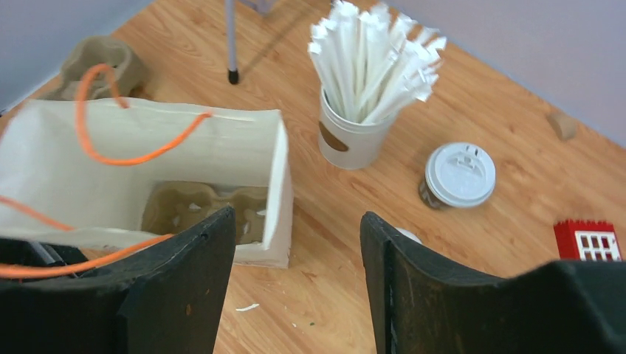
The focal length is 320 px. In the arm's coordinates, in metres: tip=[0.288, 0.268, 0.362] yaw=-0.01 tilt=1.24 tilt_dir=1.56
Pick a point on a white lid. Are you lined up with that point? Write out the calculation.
White lid: at (459, 165)
Spot straight below the gripper: (306, 269)
Error right in the image ≈ 0.204 m
Error up in the image ≈ 0.124 m
Image right, in the arm's axes = (cos(yaw), sin(yaw)) = (cos(-0.01), sin(-0.01)) = (1.000, -0.010)
Image up, in the arm's axes = (-sin(yaw), cos(yaw)) = (0.010, 1.000)
Move = error right * image right + error up * image up = 0.204 * (1.000, -0.010) + 0.124 * (0.010, 1.000) = (0.205, 0.122) m
New position = tip + move = (0.288, 0.268) + (0.205, 0.122) = (0.493, 0.390) m
Distance to move = sqrt(0.205^2 + 0.122^2) = 0.239 m
Lined up (within 0.02 m)? 0.239 >= 0.02, so no
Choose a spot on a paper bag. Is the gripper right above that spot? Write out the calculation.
Paper bag: at (88, 193)
Spot straight below the gripper: (306, 269)
Error right in the image ≈ -0.230 m
Error up in the image ≈ 0.064 m
Image right, in the arm's axes = (cos(yaw), sin(yaw)) = (cos(-0.01), sin(-0.01)) = (1.000, -0.010)
Image up, in the arm's axes = (-sin(yaw), cos(yaw)) = (0.010, 1.000)
Move = error right * image right + error up * image up = -0.230 * (1.000, -0.010) + 0.064 * (0.010, 1.000) = (-0.229, 0.066) m
New position = tip + move = (0.288, 0.268) + (-0.229, 0.066) = (0.059, 0.334) m
Distance to move = sqrt((-0.229)^2 + 0.066^2) = 0.238 m
Lined up (within 0.02 m)? 0.238 >= 0.02, so no
